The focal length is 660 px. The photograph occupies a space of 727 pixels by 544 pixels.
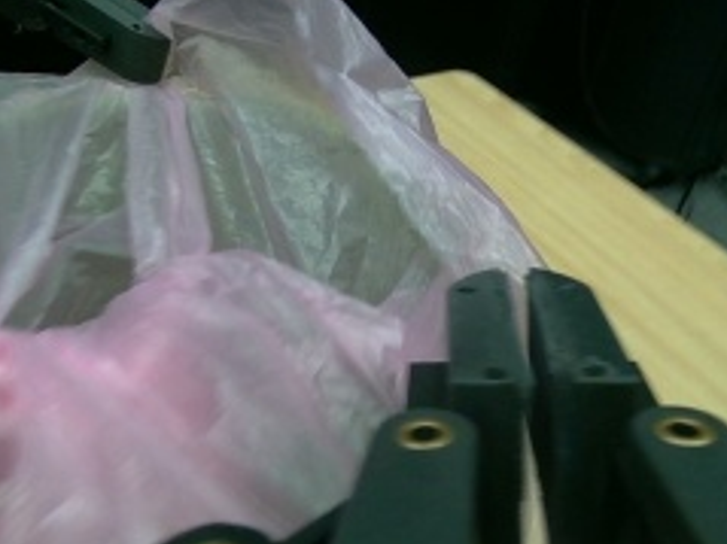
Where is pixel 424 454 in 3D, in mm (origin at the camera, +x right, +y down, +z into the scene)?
(6, 17, 63)

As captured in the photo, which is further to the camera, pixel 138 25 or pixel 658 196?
pixel 658 196

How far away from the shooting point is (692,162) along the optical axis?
5.589 ft

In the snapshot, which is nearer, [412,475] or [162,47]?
[412,475]

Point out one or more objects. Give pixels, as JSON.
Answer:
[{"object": "bag", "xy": [123, 369]}]

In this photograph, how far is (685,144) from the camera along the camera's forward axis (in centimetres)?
164.9

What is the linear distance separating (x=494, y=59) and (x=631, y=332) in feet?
4.69

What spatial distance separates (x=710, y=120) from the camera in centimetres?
161.0

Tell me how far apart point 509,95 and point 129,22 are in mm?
1640

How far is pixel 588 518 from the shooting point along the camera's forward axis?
0.235ft

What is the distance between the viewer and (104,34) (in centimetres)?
26.0

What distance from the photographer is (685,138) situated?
5.384 feet

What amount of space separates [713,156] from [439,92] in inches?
55.57

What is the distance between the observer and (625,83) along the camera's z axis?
1641 mm

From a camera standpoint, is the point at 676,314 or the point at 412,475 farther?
the point at 676,314

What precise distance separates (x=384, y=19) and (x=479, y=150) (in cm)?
111.4

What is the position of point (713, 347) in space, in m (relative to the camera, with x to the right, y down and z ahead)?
(0.255, 0.056, 0.450)

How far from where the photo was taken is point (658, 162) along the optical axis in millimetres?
1719
